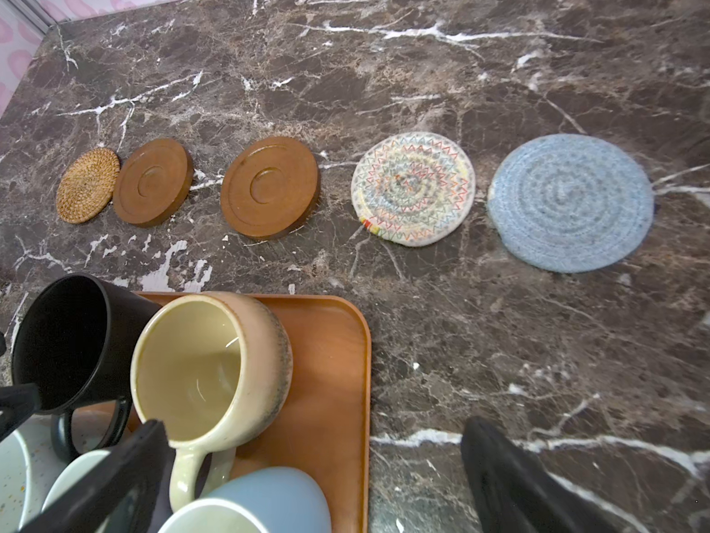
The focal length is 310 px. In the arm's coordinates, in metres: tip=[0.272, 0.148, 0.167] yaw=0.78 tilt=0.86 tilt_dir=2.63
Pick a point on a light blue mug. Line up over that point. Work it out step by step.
Light blue mug: pixel (274, 500)
Spot straight below the gripper: (369, 401)
Offset right in the image ≈ -0.048 m
Offset up in the image ≈ -0.044 m
Image right, in the arm's axes = (cos(yaw), sin(yaw)) = (cos(0.78), sin(0.78)) = (0.711, 0.703)
Image up, in the arm's axes = (-sin(yaw), cos(yaw)) = (-0.703, 0.711)
Move = offset right × image right + offset up × image up = -0.048 × (0.711, 0.703) + (-0.044) × (-0.703, 0.711) = (-0.003, -0.065) m
New position = tip + move = (0.272, 0.148) + (-0.003, -0.065) = (0.269, 0.083) m
Length of the move = √((-0.003)² + (-0.065)²) = 0.065 m
Lined up already (within 0.02 m)? 0.065 ≥ 0.02, so no
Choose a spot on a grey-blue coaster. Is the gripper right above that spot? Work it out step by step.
Grey-blue coaster: pixel (570, 195)
Spot straight below the gripper: (369, 401)
Offset right in the image ≈ 0.160 m
Offset up in the image ≈ 0.136 m
Image right, in the arm's axes = (cos(yaw), sin(yaw)) = (cos(0.78), sin(0.78)) = (0.711, 0.703)
Image up, in the arm's axes = (-sin(yaw), cos(yaw)) = (-0.703, 0.711)
Move = offset right × image right + offset up × image up = 0.160 × (0.711, 0.703) + 0.136 × (-0.703, 0.711) = (0.018, 0.209) m
New position = tip + move = (0.272, 0.148) + (0.018, 0.209) = (0.290, 0.357) m
Length of the move = √(0.018² + 0.209²) = 0.210 m
Lined up (within 0.02 m)? 0.210 ≥ 0.02, so no
